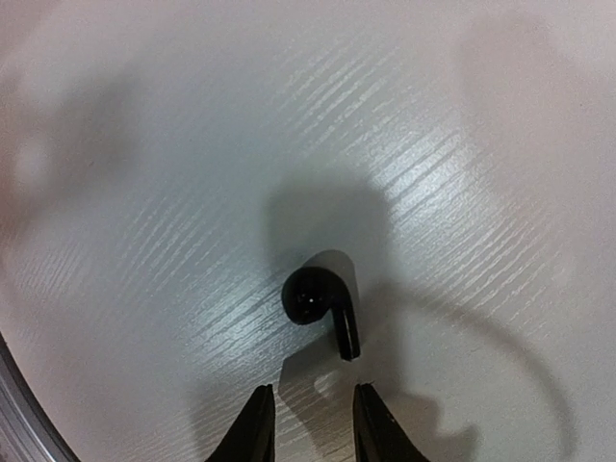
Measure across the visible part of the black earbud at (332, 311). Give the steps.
Real size ≈ 2.5 cm
Endpoints: (288, 278), (357, 330)
Size in pixels = √((357 − 288)² + (330 − 278)²) = 86 px
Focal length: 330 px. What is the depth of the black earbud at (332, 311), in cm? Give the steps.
Distance from the camera = focal length × real size ÷ size in pixels = 330 × 2.5 ÷ 86 = 9.6 cm
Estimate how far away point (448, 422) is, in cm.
9.1
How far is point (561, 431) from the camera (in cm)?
8.2
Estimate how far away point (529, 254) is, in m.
0.084
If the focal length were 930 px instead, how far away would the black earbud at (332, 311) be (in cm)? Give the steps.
Distance from the camera = focal length × real size ÷ size in pixels = 930 × 2.5 ÷ 86 = 27.0 cm
